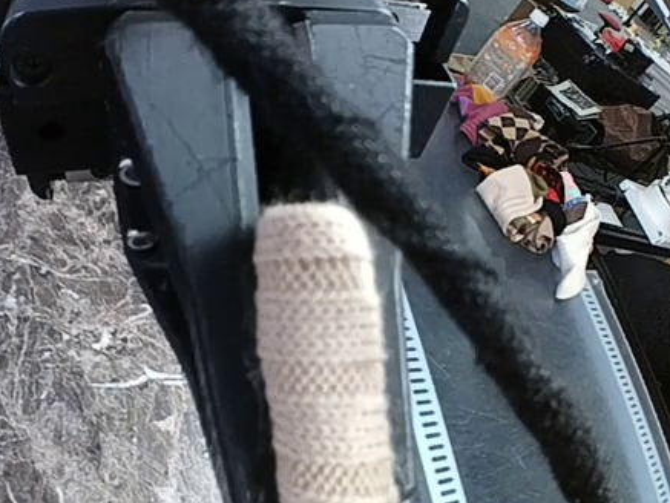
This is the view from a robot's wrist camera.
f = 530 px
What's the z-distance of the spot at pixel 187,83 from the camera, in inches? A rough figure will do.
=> 3 in
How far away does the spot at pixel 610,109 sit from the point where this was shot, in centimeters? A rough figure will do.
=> 300 cm
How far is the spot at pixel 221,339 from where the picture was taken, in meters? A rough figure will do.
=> 0.07 m
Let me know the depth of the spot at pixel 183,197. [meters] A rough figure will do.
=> 0.07 m
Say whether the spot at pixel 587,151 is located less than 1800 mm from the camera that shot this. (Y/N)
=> N
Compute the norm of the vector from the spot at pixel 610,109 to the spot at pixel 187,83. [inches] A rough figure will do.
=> 140 in
